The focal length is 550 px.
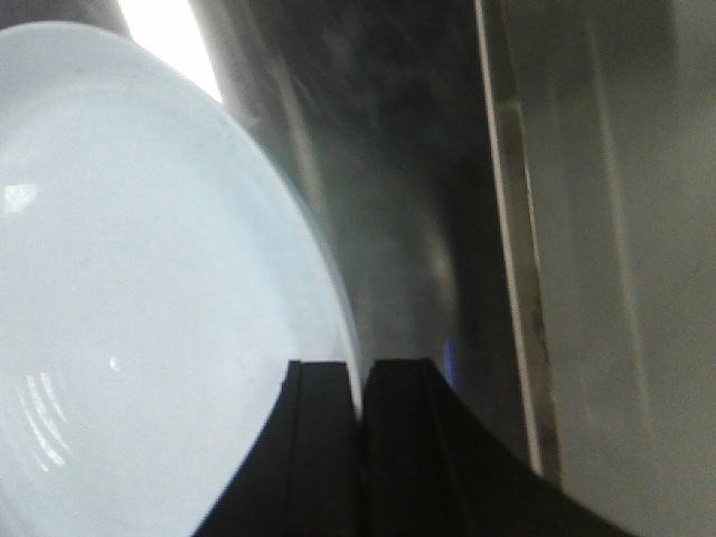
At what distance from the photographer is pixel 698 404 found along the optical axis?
87.1cm

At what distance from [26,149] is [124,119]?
0.035 meters

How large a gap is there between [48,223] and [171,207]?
0.046 m

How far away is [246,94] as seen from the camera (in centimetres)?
21.3

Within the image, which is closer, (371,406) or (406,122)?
(371,406)

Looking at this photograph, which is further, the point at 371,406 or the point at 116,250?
the point at 116,250

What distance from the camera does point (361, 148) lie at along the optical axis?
0.630ft

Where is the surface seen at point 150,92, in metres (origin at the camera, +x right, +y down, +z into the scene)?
(-0.054, -0.041, 0.144)

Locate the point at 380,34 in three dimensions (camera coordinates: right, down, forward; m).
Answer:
(0.008, -0.075, 0.193)

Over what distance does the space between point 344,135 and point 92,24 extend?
13.7 cm

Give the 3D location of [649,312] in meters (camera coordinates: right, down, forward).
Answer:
(0.466, 0.100, 0.890)

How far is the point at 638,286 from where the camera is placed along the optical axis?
0.892 metres

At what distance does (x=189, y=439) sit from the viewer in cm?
18.0

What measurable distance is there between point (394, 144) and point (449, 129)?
1.9 centimetres

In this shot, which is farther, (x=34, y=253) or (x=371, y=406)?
(x=34, y=253)

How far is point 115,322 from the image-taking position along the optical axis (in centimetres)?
18.8

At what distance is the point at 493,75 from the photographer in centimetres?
19.5

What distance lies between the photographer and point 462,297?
0.584 ft

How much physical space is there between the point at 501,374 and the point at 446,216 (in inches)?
2.13

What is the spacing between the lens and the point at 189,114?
14.2 cm

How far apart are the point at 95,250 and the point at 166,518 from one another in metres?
0.090
